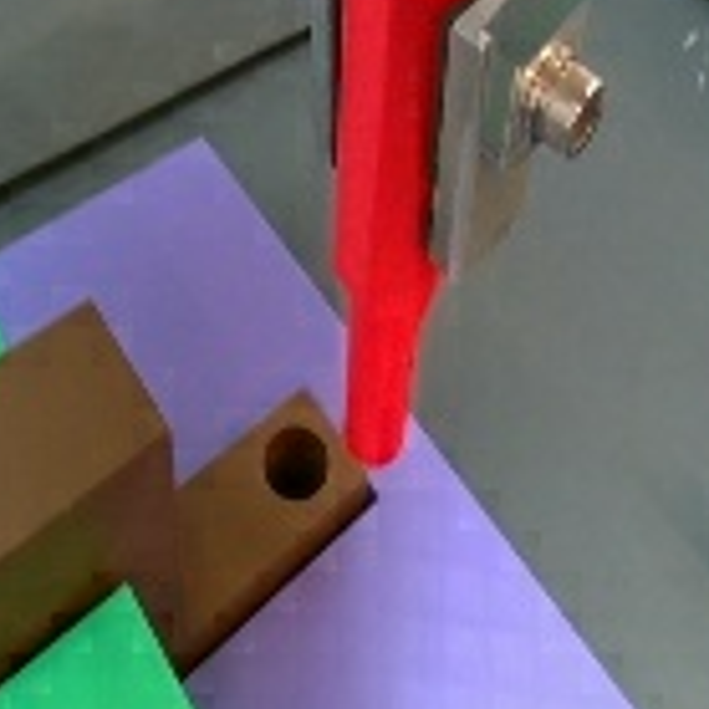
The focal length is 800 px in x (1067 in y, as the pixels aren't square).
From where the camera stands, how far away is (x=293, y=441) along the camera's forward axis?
0.240 m

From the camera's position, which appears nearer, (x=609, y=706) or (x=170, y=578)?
(x=170, y=578)

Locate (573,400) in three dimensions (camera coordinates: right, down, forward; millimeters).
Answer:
(92, 14, 335)

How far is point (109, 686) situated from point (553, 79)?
11.2cm

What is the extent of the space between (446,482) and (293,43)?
251mm

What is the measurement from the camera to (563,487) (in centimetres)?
31.4

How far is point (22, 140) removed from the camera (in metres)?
0.354

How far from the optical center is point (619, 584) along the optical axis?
296 mm

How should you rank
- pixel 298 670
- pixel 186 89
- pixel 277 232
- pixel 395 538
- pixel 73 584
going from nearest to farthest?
pixel 73 584, pixel 298 670, pixel 395 538, pixel 277 232, pixel 186 89

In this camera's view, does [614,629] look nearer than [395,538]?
No

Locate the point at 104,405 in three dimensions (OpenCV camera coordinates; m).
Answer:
(-0.047, 0.007, 0.150)

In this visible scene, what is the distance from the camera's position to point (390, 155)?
13.5 cm

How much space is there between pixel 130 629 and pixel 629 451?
23.0 centimetres

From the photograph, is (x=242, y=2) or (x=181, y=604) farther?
(x=242, y=2)

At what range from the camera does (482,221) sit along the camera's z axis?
5.39 inches

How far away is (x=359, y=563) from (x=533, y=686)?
0.053 metres

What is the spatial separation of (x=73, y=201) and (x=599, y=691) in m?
0.266

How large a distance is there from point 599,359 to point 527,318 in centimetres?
3.3

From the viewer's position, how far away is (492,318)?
352mm

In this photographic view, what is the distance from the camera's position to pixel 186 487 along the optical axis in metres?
0.223

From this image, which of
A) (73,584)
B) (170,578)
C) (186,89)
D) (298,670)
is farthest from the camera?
(186,89)

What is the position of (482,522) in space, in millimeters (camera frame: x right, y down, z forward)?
(38, 38, 239)

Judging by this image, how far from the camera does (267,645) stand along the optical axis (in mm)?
215
